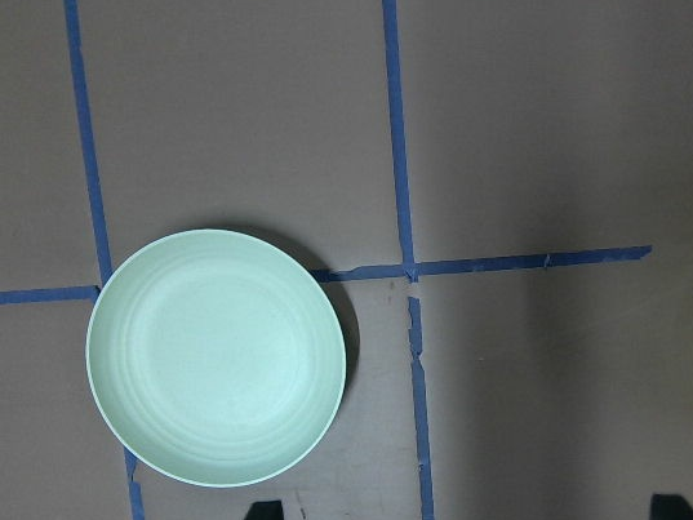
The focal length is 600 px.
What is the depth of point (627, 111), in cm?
44.6
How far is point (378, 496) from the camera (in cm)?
48.9
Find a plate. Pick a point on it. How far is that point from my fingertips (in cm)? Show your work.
Where the fingertips would meet: pixel (462, 514), depth ≈ 16.0 cm
Plate: pixel (216, 356), depth ≈ 47.6 cm
Ahead = object depth - fingertip depth = 47.6 - 16.0 = 31.6 cm
Right of the fingertips ≈ -17.3 cm
Down from the fingertips ≈ -1.1 cm
Distance = sqrt(ahead^2 + right^2 + down^2) = sqrt(31.6^2 + (-17.3)^2 + (-1.1)^2) = 36.0 cm
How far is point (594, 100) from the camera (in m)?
0.446
